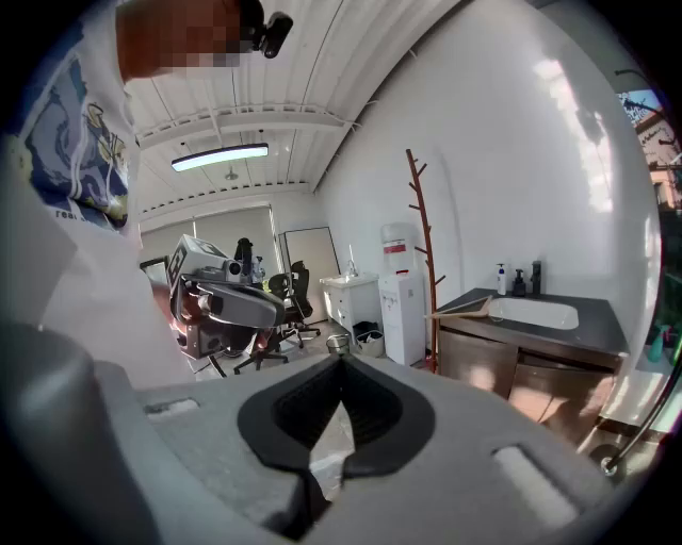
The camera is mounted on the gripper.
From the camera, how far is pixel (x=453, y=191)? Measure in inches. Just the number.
35
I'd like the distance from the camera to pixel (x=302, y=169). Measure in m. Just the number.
2.83
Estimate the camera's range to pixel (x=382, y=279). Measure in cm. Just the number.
141
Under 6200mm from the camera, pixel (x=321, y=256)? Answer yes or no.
yes
